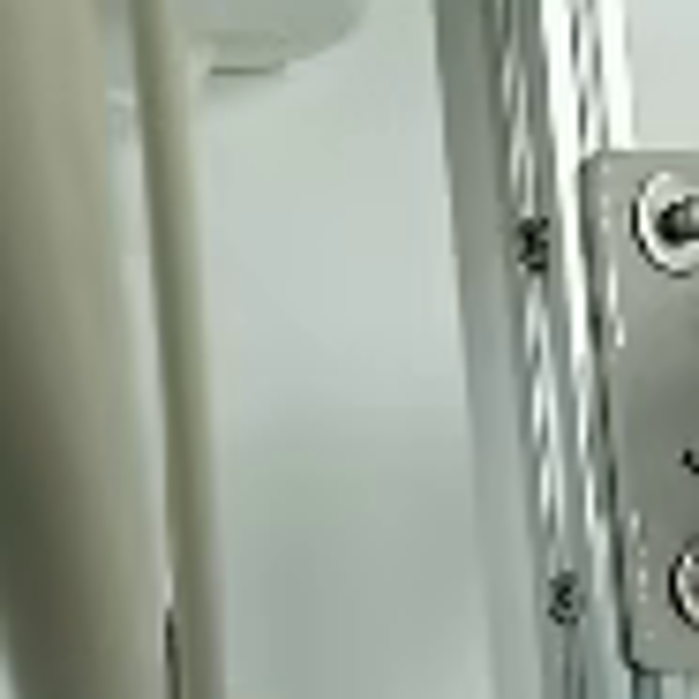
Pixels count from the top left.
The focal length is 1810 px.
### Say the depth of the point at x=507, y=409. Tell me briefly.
Depth: 14.1 in.

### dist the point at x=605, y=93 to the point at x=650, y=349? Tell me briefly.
Around 2.1 in.

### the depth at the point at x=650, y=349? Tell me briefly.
The camera is 14.1 in from the point at x=650, y=349.

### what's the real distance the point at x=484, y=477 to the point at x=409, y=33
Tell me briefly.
~3.4 in

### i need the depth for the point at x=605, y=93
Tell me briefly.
Looks like 14.6 in.

